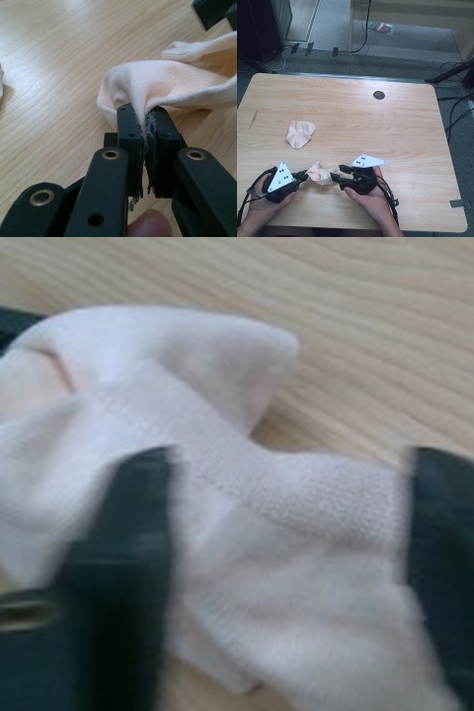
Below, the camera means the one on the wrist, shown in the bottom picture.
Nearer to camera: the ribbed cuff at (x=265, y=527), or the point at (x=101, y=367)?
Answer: ribbed cuff at (x=265, y=527)
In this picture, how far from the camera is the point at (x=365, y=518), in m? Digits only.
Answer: 0.117
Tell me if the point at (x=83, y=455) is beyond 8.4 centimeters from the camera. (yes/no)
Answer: yes
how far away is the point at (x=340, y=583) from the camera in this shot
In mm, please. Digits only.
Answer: 115
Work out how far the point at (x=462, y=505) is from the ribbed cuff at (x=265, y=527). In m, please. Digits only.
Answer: 0.044
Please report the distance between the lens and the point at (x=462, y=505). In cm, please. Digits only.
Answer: 8.3
